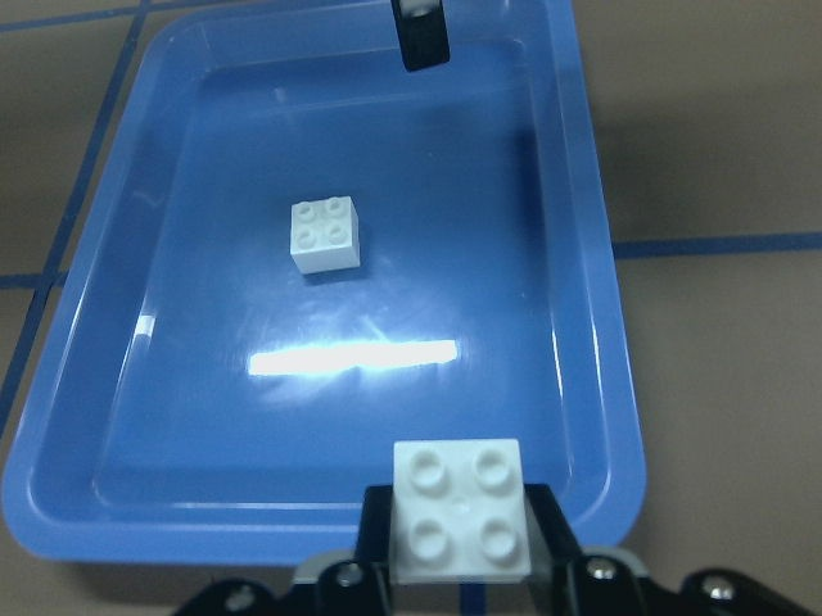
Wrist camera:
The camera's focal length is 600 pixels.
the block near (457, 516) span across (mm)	32
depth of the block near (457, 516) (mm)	145
